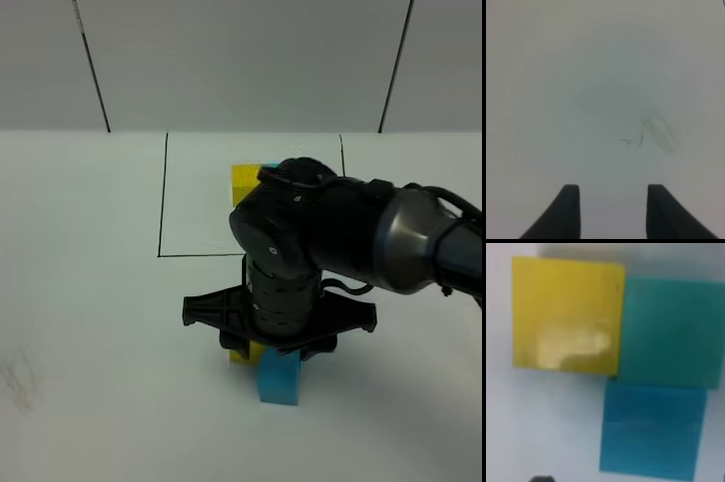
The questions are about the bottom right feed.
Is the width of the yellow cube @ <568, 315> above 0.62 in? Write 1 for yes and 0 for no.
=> 1
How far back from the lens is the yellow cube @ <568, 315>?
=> 5.8 in
